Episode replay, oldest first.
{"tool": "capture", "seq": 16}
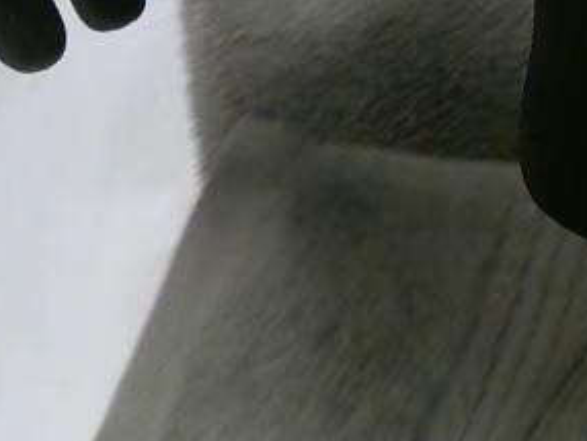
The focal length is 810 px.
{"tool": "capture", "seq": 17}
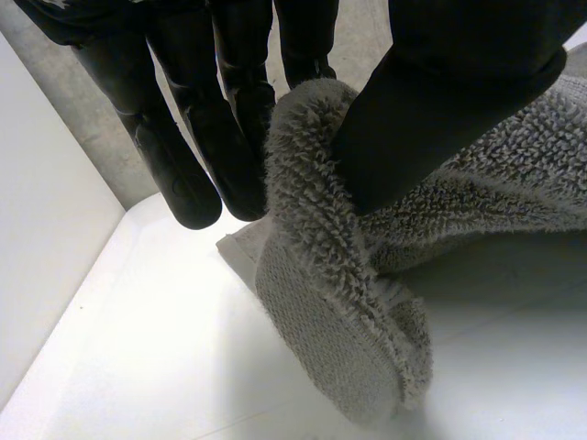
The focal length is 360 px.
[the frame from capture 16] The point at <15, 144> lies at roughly 18.9 inches from the camera.
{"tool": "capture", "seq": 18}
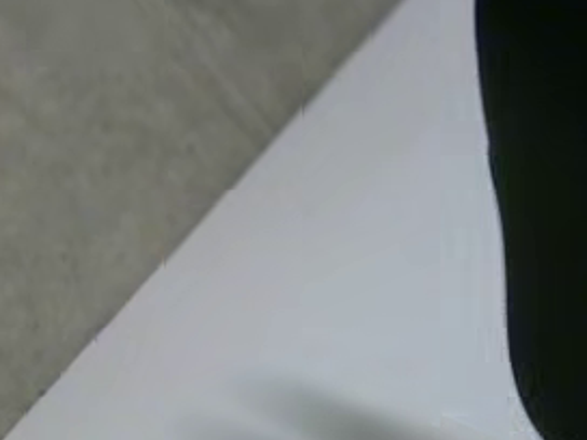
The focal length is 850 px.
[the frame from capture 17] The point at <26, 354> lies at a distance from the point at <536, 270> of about 17.3 inches.
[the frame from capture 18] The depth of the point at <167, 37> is 21.6 inches.
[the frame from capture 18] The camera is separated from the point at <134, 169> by 21.2 inches.
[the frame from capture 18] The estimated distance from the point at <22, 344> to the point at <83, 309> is 1.7 inches.
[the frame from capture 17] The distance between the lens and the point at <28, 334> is 14.2 inches.
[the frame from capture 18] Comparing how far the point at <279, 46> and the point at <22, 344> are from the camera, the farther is the point at <279, 46>.
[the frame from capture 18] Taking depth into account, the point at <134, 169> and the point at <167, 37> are 3.4 inches apart.
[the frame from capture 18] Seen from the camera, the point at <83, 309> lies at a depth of 20.6 inches.
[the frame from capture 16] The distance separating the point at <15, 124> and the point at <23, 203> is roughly 3.0 inches.
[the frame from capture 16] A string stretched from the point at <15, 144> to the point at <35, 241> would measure 3.6 inches.
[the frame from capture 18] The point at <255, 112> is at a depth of 22.8 inches.
